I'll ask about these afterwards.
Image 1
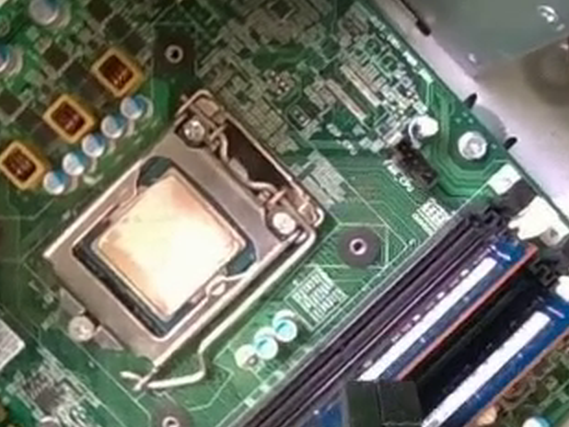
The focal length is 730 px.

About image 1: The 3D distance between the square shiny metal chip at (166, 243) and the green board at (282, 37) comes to 66 mm.
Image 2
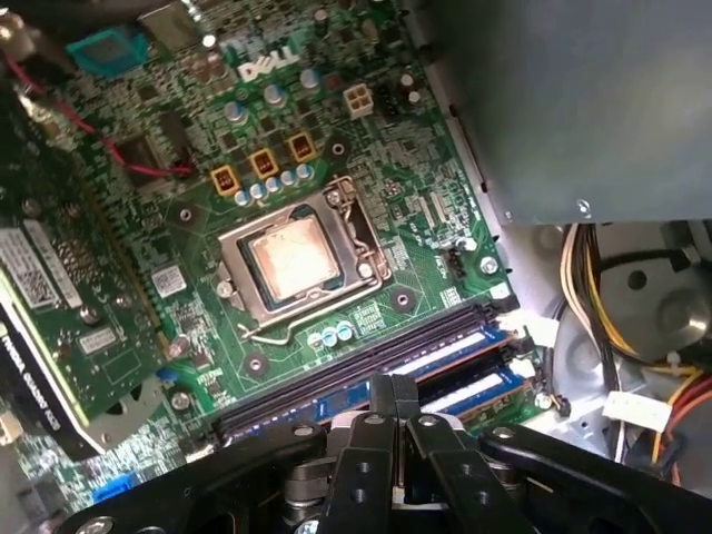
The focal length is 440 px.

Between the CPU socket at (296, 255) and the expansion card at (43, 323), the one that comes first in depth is the expansion card.
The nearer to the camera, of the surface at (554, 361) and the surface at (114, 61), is the surface at (114, 61).
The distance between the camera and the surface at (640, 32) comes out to 91 mm.
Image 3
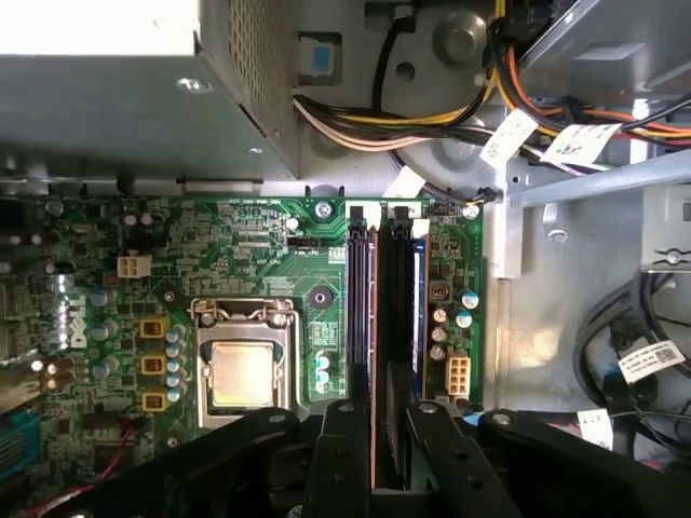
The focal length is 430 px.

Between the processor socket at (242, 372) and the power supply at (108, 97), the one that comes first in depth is the power supply.
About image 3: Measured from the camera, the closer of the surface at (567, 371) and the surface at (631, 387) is the surface at (631, 387).
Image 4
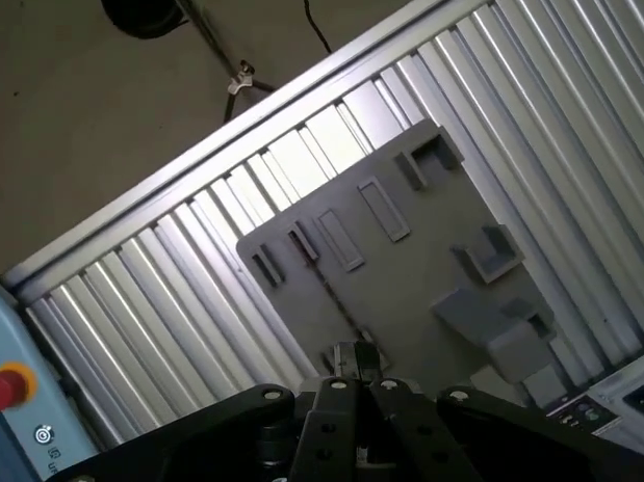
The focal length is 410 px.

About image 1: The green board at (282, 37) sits 204 mm from the camera.
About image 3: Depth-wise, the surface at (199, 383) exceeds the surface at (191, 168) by 28 mm.
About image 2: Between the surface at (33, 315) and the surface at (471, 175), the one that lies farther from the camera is the surface at (471, 175).
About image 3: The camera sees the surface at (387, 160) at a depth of 217 mm.
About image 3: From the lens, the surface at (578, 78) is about 174 mm away.
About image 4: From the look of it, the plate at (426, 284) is 363 mm from the camera.
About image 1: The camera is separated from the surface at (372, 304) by 204 mm.
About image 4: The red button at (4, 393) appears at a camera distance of 316 mm.
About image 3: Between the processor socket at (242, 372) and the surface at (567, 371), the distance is 174 mm.
